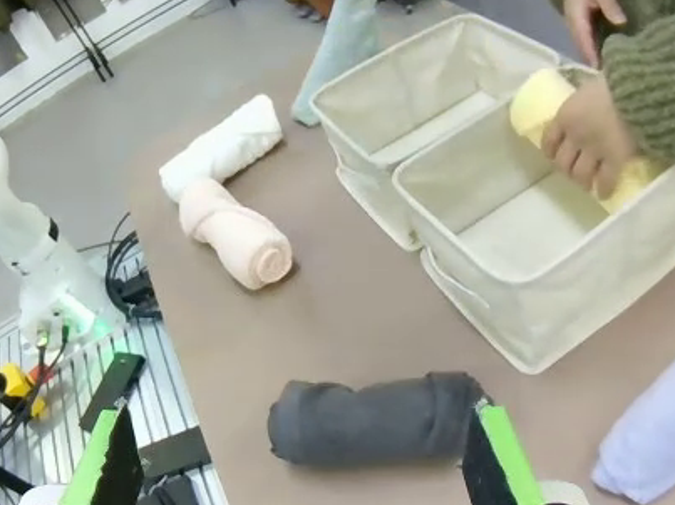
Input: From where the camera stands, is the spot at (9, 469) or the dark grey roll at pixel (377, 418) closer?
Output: dark grey roll at pixel (377, 418)
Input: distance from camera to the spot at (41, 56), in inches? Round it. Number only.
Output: 155
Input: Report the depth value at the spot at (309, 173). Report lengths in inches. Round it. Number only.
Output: 36
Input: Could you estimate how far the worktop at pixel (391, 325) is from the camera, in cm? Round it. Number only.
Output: 68
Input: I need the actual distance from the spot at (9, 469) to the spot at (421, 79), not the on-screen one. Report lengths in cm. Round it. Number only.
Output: 93
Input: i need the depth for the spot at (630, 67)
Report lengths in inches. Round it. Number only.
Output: 18
